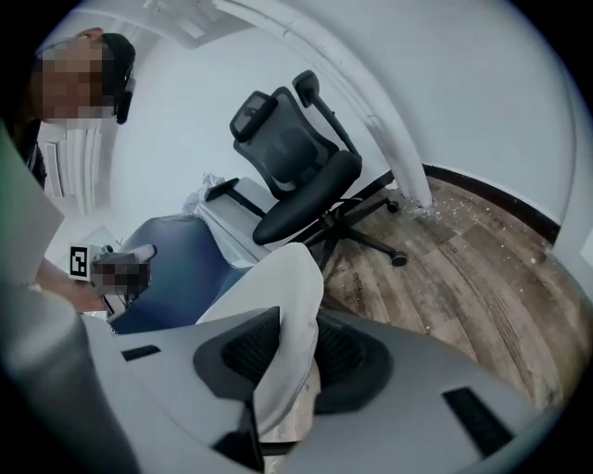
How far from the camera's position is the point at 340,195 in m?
0.40

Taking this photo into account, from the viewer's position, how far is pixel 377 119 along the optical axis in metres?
0.44

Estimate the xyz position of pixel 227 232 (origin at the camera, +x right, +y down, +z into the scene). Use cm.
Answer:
(-29.3, -2.4, 55.5)

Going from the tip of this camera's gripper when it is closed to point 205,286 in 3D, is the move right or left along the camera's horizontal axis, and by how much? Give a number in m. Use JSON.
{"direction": "left", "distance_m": 0.293}

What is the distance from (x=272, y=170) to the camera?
0.81 m

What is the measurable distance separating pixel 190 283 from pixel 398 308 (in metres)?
0.72

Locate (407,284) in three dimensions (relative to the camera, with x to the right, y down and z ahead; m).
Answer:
(0.427, 0.179, 0.446)

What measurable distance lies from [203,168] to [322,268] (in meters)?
1.20

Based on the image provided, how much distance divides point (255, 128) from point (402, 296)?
3.757 feet

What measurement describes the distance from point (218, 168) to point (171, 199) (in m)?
0.70

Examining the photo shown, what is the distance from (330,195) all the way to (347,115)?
78.4 cm

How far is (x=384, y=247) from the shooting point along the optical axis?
1.731 feet

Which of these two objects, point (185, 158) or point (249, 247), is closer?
point (249, 247)

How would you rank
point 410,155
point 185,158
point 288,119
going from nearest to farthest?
point 410,155
point 288,119
point 185,158

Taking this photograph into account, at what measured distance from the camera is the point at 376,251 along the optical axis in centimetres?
63.4

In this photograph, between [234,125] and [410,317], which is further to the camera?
[234,125]

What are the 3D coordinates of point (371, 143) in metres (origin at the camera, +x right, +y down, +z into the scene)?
(0.508, -0.651, 0.787)

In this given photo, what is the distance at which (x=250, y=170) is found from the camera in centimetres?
96.3

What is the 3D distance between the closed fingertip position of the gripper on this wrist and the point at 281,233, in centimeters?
40.5

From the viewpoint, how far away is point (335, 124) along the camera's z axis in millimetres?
447

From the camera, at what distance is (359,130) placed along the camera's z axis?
0.75 meters

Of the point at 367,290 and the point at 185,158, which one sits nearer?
the point at 367,290

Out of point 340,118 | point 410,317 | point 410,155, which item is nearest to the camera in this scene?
point 410,317

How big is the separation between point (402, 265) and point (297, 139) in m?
0.82

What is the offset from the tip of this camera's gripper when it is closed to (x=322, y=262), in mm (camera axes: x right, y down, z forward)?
(139, 69, 595)

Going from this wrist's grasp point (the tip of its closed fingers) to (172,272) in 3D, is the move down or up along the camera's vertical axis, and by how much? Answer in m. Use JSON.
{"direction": "down", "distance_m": 0.053}

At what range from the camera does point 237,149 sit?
0.82 meters
